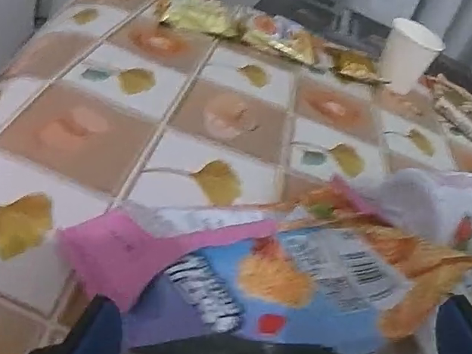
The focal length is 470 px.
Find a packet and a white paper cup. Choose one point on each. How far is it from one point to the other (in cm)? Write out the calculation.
Packet: pixel (187, 11), depth ~ 52.4 cm
White paper cup: pixel (414, 45), depth ~ 55.3 cm
Gap in the image plane ~ 28.4 cm
Depth gap = 55.3 - 52.4 = 2.9 cm
Distance = sqrt(gap in the image plane**2 + depth gap**2) = sqrt(28.4**2 + 2.9**2) = 28.5 cm
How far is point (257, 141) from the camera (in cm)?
40.2
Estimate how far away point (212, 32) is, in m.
0.53
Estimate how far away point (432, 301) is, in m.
0.24
